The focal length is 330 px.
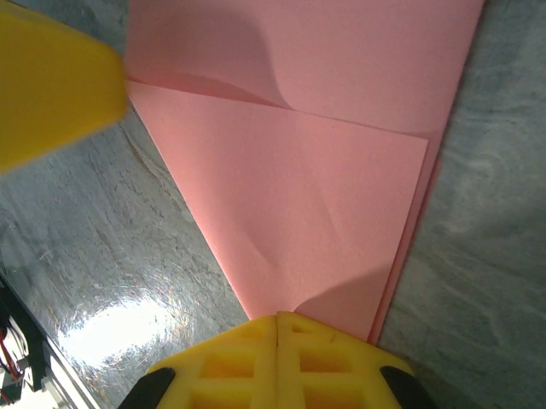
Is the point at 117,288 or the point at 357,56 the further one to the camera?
the point at 117,288

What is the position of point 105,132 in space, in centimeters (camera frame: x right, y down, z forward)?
(-6.9, -3.0, 13.5)

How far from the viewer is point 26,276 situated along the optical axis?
0.261 metres

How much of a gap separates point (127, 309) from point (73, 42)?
0.127 meters

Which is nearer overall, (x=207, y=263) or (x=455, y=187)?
(x=455, y=187)

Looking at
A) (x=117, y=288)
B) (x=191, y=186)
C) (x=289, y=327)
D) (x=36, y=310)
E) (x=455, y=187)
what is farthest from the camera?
(x=36, y=310)

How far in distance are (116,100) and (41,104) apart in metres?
0.016

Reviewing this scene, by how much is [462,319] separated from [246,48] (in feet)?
0.253

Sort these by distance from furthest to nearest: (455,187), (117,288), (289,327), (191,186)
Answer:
(117,288) → (191,186) → (289,327) → (455,187)

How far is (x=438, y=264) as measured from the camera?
0.213ft

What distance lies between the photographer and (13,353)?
1.018ft

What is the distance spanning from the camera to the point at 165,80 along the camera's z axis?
4.07 inches

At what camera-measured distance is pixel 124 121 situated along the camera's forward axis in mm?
124

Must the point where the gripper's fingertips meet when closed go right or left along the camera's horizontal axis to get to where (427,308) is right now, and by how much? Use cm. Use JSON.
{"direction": "right", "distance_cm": 3.1}

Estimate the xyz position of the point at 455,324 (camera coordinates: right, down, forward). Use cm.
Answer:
(3.6, 2.4, 6.5)

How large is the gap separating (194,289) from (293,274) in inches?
1.89

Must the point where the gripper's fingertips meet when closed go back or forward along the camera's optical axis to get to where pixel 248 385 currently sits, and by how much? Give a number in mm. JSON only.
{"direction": "back", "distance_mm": 35}

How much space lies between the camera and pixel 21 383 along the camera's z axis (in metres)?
0.314

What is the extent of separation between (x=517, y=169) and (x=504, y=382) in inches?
1.58

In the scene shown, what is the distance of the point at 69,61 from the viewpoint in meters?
0.066

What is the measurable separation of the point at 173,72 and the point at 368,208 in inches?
2.81

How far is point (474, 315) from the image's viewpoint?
0.206 ft

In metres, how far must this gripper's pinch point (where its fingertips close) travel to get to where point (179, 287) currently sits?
0.048

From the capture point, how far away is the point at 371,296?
0.246 ft

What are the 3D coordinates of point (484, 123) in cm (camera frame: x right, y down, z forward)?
(3.5, -1.4, 5.5)

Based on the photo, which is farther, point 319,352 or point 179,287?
point 179,287

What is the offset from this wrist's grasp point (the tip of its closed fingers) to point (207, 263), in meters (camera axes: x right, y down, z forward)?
(-0.023, -0.016, 0.018)
